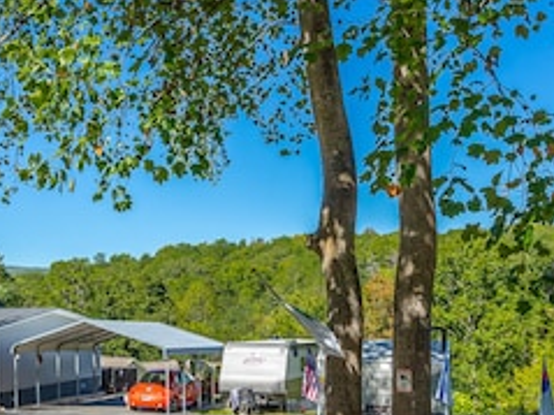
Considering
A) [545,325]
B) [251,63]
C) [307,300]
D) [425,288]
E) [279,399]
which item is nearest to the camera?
[425,288]

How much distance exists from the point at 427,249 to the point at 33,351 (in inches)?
779

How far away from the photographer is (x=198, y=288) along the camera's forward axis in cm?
6099

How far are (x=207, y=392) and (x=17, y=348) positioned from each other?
25.6ft

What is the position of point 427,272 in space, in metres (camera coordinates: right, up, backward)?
(1.36, -0.63, -6.91)

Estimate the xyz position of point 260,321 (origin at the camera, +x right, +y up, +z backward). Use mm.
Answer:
(-1318, -8747, -55244)

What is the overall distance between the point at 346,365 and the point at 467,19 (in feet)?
12.2

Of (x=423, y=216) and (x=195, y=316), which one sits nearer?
(x=423, y=216)

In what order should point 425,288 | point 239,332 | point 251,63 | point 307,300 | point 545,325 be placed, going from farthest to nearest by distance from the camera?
point 239,332, point 307,300, point 545,325, point 251,63, point 425,288

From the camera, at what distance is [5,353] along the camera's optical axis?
22.4 meters

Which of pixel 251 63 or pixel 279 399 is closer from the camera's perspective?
pixel 251 63

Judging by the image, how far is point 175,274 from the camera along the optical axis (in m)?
66.6

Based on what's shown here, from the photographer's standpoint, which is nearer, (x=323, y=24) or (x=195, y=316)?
(x=323, y=24)

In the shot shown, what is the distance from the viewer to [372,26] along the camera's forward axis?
504 cm

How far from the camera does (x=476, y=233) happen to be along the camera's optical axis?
17.1 ft

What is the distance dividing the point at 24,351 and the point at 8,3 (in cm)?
1842

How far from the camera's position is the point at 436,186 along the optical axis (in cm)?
492

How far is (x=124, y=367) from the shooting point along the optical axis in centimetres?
3026

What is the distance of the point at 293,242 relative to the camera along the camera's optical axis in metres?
74.2

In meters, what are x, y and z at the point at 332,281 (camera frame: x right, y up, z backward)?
(0.57, -0.81, -7.81)

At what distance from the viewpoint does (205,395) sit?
86.2ft

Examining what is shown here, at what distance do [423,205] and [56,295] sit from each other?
5613 centimetres

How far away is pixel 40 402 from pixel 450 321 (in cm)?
1905
